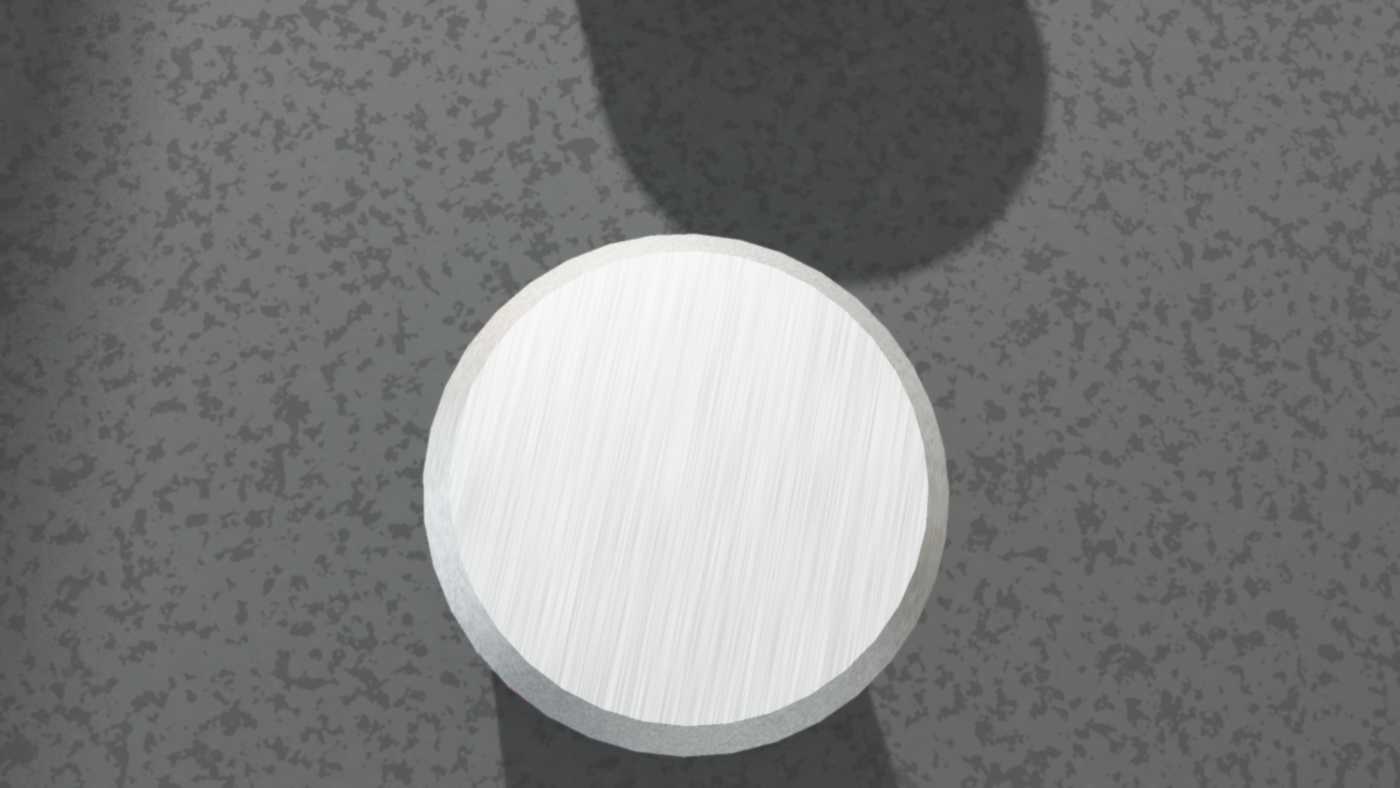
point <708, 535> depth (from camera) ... 18.2 cm.
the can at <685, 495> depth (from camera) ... 18.3 cm.
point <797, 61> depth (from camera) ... 32.0 cm.
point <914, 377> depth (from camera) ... 19.3 cm.
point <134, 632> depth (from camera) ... 27.8 cm.
